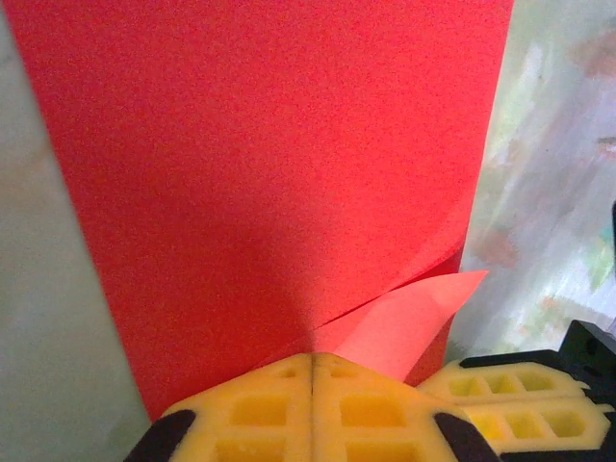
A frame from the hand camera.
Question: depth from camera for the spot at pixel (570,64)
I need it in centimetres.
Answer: The spot at pixel (570,64) sits about 13.5 centimetres away.

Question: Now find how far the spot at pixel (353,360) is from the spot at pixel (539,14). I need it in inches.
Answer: Best guess: 4.4 inches.

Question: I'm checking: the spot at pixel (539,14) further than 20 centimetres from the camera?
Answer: no

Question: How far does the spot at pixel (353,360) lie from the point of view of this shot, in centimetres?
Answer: It's roughly 10.5 centimetres from the lens.

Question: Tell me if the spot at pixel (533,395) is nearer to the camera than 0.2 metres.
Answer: yes

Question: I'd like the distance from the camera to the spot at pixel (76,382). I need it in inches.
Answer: It's roughly 2.3 inches from the lens.

